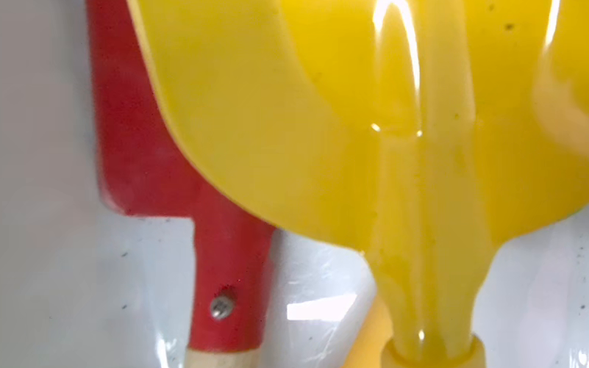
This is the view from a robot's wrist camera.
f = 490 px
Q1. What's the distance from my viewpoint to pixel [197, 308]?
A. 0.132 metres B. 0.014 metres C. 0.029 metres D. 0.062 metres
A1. A.

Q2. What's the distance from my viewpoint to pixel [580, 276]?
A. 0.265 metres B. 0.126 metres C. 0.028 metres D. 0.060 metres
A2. B.

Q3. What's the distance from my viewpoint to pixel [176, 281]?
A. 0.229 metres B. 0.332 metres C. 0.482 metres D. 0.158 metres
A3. D.

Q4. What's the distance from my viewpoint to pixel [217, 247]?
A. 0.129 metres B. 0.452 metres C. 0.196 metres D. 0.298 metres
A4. A.

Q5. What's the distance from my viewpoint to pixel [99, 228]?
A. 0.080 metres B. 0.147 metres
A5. B.

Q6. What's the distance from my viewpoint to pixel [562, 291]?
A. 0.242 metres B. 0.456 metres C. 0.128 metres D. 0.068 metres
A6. C.

